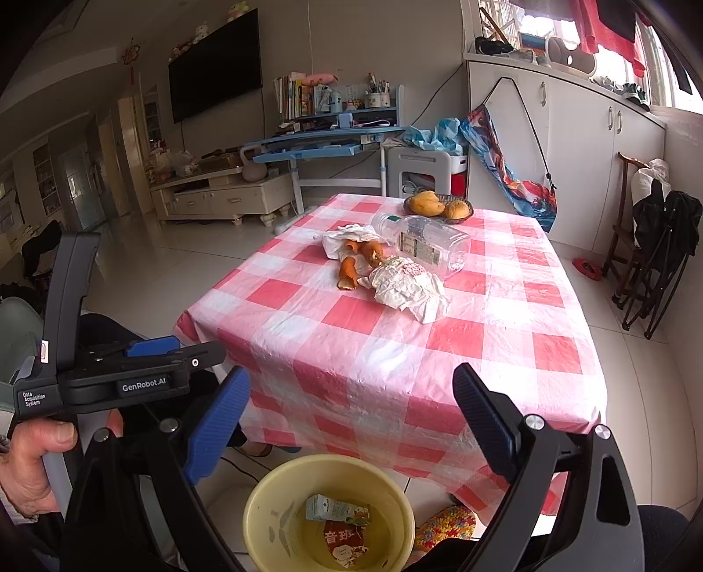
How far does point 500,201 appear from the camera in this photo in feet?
3.679

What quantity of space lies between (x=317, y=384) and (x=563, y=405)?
0.756ft

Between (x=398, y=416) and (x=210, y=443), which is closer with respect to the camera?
(x=210, y=443)

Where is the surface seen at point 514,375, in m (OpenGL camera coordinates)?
(0.145, -0.070, -0.202)

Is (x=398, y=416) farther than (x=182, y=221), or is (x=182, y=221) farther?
(x=182, y=221)

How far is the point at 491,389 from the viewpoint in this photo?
19.6cm

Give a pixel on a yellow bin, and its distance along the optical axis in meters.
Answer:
[263,496], 0.278 meters

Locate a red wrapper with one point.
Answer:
(344, 544)

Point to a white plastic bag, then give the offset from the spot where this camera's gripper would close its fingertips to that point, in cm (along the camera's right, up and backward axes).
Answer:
(347,237), offset (-0.6, 11.7, -23.5)

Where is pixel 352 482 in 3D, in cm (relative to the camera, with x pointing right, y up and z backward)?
(0.2, -30.3, -36.7)

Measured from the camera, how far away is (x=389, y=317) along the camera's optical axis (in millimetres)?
284

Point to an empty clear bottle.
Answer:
[430, 244]

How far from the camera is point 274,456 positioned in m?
0.535

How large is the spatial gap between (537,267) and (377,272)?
0.254 meters

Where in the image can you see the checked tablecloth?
(483, 317)

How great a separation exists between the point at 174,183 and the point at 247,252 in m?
1.236

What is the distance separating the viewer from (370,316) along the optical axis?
0.947ft

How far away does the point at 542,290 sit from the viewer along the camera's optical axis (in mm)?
293

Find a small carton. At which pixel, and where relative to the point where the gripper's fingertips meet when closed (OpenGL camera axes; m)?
(335, 507), offset (-0.029, -0.333, -0.238)

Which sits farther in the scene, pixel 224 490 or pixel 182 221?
pixel 182 221

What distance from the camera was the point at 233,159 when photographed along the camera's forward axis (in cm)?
152.0

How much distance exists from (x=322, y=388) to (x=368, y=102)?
148.9cm

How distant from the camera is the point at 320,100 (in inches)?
50.67
